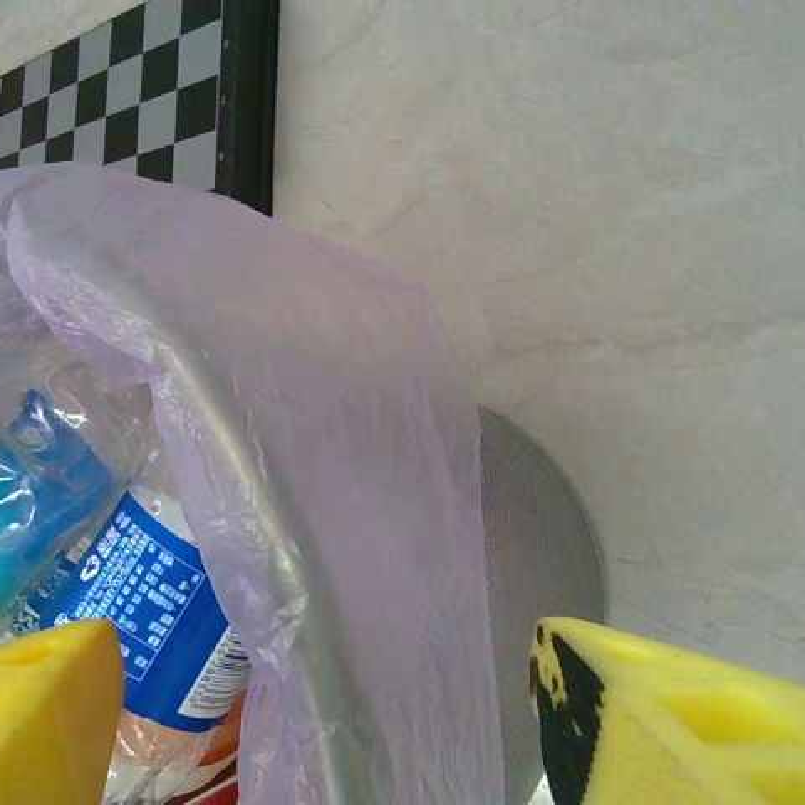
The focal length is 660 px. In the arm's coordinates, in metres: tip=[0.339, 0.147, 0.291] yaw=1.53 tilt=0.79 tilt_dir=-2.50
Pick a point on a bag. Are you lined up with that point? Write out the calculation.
Bag: at (339, 436)
Going straight down, the gripper lands at: (324, 653)
Offset right in the picture ≈ -0.008 m (measured parallel to the ground, though from here the point appears right of the landing spot)
Offset up in the picture ≈ 0.032 m
Picture right, in the arm's axes = (cos(yaw), sin(yaw)) = (cos(1.53), sin(1.53)) = (0.041, 0.999)
Picture up, in the arm's axes = (-sin(yaw), cos(yaw)) = (-0.999, 0.041)
Move = offset right × picture right + offset up × picture up = -0.008 × (0.041, 0.999) + 0.032 × (-0.999, 0.041) = (-0.032, -0.007) m
Target = tip + move = (0.339, 0.147) + (-0.032, -0.007) = (0.307, 0.140) m
Length of the move = √((-0.032)² + (-0.007)²) = 0.033 m
Lined up (within 0.02 m)? 0.033 ≥ 0.02, so no
